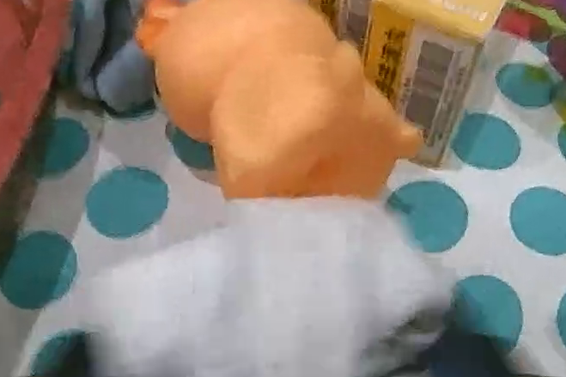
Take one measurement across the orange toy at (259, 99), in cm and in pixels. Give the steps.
True size ~ 4.0 cm
Endpoints: (204, 142), (338, 39)
Size in pixels = sqrt((338 - 204)**2 + (142 - 39)**2) = 169 px
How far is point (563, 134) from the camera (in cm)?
16.3
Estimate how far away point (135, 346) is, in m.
0.08
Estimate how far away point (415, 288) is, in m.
0.09
